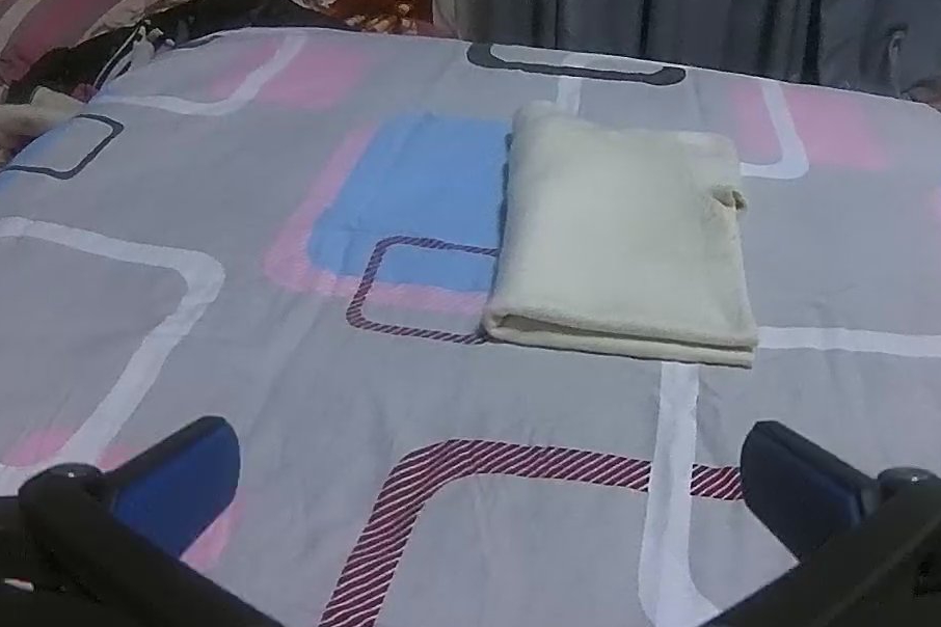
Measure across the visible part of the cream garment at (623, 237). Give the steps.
Actual size ~ 17.8 cm
Edge pixels: (500, 218), (742, 256)
Apparent size = sqrt((742 - 500)**2 + (256 - 218)**2) = 245 px
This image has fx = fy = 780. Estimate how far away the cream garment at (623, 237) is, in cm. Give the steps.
Distance = focal length * actual size / apparent size = 780 * 17.8 / 245 = 56.7 cm
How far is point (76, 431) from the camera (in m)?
0.407
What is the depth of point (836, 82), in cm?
155.6
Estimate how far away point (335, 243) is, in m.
0.578
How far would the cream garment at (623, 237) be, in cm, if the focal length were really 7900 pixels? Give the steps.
Distance = focal length * actual size / apparent size = 7900 * 17.8 / 245 = 574.0 cm
